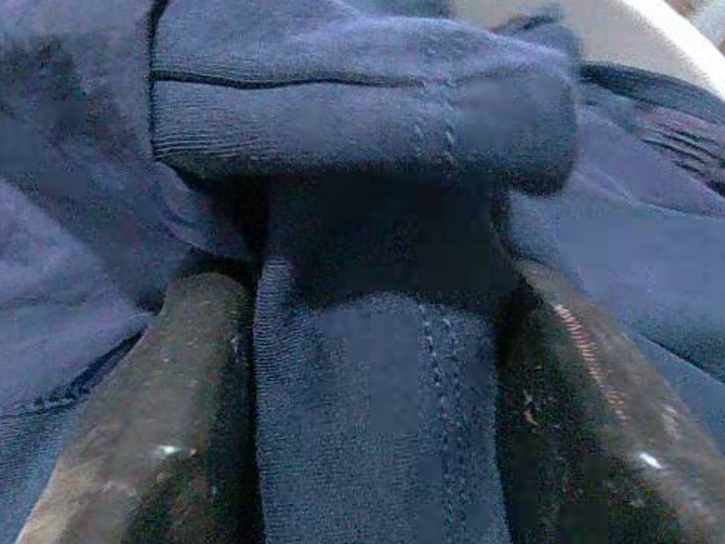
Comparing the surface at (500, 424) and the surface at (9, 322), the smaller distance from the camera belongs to the surface at (500, 424).
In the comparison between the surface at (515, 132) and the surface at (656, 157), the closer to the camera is the surface at (515, 132).
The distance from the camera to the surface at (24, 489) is 9.5 centimetres.
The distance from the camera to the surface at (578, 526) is 6.4 centimetres.
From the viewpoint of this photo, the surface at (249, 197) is 8.1 centimetres away.
